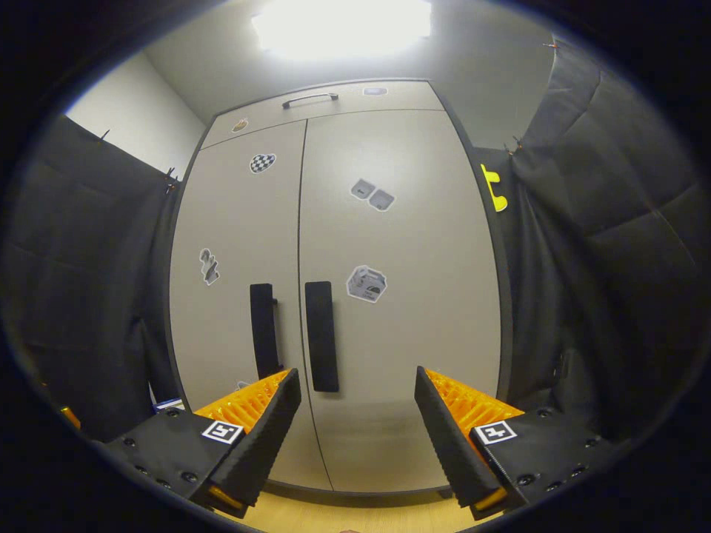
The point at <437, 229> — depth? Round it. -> 0.28 m.
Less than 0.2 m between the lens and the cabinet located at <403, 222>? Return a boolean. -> False
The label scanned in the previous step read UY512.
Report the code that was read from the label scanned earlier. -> It was UY512.
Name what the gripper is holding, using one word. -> Nothing
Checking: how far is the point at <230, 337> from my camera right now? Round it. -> 0.29 m.
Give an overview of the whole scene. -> A tall, light-coloured cabinet with two doors and long black handles stands in the middle, with several stickers on its front. Dark fabric hangs on both sides, and a bright light shines from the ceiling. Two black and orange gripper fingers reach in from the bottom of the view.
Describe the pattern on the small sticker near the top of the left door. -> It has a black and white checkered pattern.
